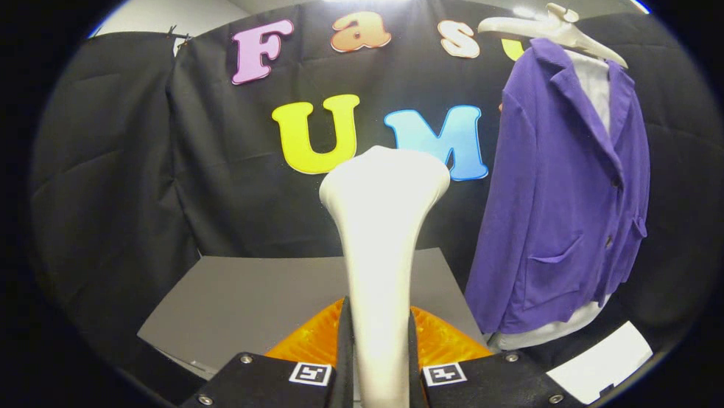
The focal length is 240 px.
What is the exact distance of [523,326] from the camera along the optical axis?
340 mm

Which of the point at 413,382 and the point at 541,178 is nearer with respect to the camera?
the point at 413,382

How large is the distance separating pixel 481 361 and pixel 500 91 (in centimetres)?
104.8

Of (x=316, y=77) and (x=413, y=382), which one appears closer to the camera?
(x=413, y=382)

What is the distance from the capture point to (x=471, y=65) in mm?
731

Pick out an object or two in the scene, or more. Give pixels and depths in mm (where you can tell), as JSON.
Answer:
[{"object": "purple jacket", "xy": [556, 200], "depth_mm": 275}, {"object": "grey table", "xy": [238, 296], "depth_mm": 347}, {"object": "pale hanger", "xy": [556, 30]}, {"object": "steamer", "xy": [379, 251], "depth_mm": 131}, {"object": "white shirt", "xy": [592, 85]}]

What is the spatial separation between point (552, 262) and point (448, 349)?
1.145 feet

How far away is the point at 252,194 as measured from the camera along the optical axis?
2.669 feet

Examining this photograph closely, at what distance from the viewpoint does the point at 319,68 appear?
0.733 metres

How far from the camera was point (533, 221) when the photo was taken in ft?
0.957

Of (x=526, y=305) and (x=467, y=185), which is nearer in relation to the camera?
(x=526, y=305)

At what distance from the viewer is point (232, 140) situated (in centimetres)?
75.2

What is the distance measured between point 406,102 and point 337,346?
2.820 feet

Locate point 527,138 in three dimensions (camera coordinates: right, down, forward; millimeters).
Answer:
(225, -104, 263)

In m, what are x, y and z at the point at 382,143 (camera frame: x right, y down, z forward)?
(0.070, -0.243, 0.819)

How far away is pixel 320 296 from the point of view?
342 mm

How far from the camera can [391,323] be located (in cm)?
11.3

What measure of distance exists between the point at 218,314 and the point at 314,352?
335 mm
